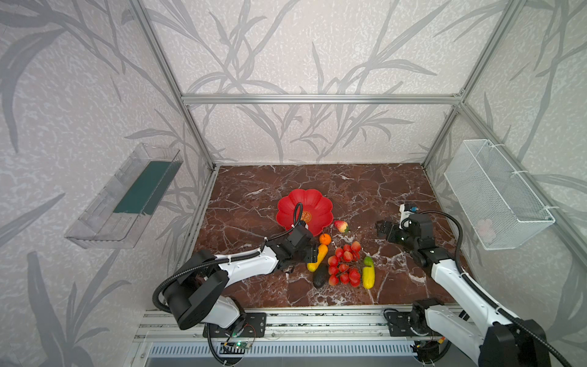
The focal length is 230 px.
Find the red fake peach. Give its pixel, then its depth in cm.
(342, 226), 94.9 cm
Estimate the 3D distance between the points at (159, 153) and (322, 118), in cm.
70.2
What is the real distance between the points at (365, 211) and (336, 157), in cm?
35.5
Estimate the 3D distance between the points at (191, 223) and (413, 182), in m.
1.12
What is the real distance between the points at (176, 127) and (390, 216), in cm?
102.3
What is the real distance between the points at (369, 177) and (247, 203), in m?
0.64
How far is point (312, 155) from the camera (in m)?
1.24
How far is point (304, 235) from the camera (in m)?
0.69
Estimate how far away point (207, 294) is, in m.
0.43
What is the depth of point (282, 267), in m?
0.64
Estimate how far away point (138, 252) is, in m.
0.76
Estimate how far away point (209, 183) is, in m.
1.19
